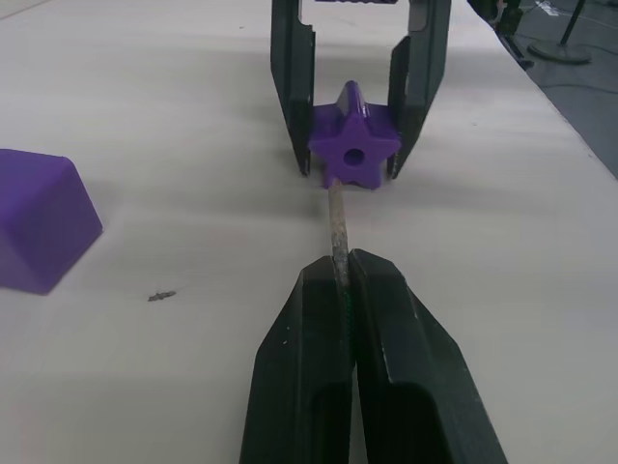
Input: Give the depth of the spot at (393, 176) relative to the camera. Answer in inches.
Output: 6 in
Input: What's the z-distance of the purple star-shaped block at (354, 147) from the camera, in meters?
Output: 0.14 m
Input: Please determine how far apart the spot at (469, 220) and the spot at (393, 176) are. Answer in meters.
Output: 0.03 m
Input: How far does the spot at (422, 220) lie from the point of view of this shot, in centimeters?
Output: 14 cm
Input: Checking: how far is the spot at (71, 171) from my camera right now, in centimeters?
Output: 11 cm
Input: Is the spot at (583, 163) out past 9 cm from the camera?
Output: Yes
